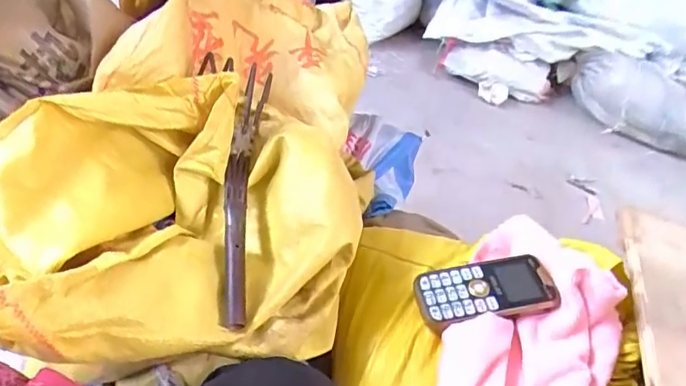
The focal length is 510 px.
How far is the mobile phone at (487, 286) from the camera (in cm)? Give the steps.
Edges: (417, 302), (552, 280)
True size parallel to the image plane ≈ 12.7 cm
Size in pixels = √((552 − 417)² + (302 − 280)²) = 137 px
Distance = focal length × true size / size in pixels = 510 × 12.7 / 137 = 47.3 cm
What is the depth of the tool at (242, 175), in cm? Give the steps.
Edges: (255, 64), (226, 327)
True size parallel to the image plane ≈ 24.9 cm
Size in pixels = √((255 − 226)² + (327 − 64)²) = 265 px
Distance = focal length × true size / size in pixels = 510 × 24.9 / 265 = 47.9 cm
